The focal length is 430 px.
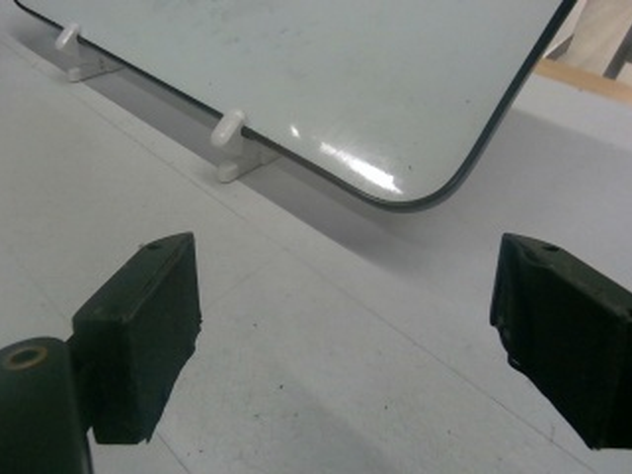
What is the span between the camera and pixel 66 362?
0.061 meters

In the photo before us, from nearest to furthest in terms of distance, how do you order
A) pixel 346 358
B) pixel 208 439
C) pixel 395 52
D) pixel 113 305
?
pixel 113 305, pixel 208 439, pixel 346 358, pixel 395 52

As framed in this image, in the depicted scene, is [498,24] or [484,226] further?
[484,226]

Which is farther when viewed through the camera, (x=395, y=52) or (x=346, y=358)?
(x=395, y=52)

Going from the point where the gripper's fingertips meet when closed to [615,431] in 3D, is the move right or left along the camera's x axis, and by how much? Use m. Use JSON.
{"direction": "right", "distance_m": 0.043}

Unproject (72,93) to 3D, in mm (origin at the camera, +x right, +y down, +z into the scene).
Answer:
(-175, -103, 302)

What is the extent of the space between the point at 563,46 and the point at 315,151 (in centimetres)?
231.5

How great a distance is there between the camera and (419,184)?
18.8 cm

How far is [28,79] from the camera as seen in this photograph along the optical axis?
31.3 centimetres

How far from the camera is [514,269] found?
0.092 metres

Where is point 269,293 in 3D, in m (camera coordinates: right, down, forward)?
(-0.021, 0.025, 0.192)

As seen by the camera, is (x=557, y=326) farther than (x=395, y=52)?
No

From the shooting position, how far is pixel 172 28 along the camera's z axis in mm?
262

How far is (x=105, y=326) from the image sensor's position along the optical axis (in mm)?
65

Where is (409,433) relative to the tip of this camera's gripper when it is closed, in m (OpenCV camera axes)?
(0.027, 0.064, 0.041)

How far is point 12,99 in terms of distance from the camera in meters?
0.291

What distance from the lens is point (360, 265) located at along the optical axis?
0.207 metres

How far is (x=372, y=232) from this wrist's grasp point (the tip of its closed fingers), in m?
0.114

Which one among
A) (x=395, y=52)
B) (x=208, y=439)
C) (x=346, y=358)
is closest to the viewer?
(x=208, y=439)

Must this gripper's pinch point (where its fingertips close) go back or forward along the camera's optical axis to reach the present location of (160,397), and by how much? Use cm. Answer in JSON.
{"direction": "back", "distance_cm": 3.5}

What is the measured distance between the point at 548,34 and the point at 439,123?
0.183ft

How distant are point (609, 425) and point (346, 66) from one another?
0.185 metres

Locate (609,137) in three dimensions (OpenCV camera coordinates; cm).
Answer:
(20.9, -7.1, 30.8)

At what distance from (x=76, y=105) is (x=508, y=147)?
0.297 meters

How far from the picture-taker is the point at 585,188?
0.265 metres

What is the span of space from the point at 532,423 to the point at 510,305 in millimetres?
94

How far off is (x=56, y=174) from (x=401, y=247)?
196 mm
